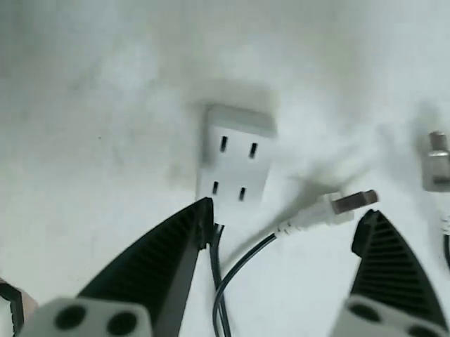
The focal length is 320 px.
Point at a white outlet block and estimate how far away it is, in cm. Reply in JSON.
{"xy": [240, 136], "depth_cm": 13.5}
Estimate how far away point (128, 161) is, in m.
0.165
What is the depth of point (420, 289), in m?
0.085
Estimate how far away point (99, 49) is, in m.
0.139
